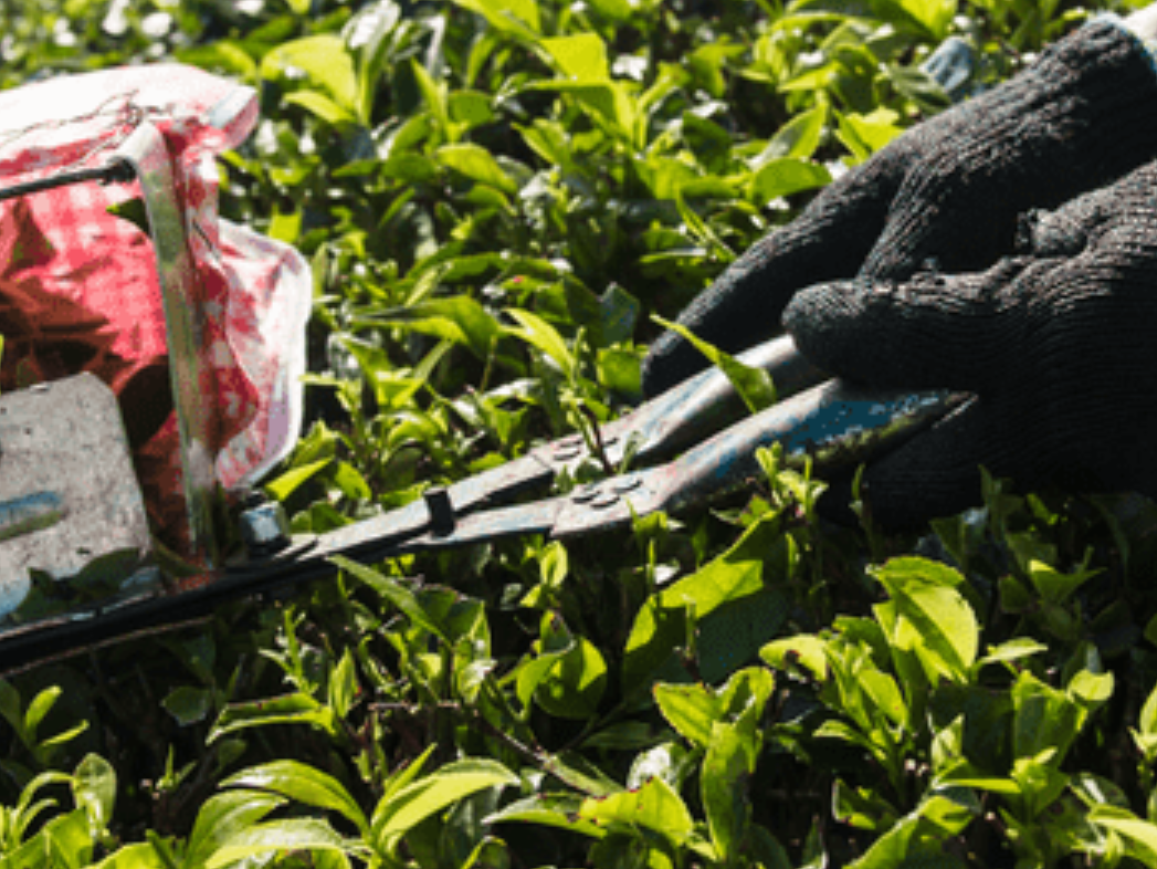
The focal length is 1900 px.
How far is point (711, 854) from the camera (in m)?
0.39
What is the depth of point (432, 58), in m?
0.70
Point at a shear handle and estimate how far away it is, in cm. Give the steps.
Location: (797, 436)
Endpoints: (628, 495), (959, 393)
Span in pixels = √((959 − 628)² + (495 − 393)²) = 346 px
Physical span ≈ 8.5 cm
Distance from the camera = focal length × physical span ÷ span in pixels = 1900 × 8.5 ÷ 346 = 46.7 cm
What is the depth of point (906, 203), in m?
0.51
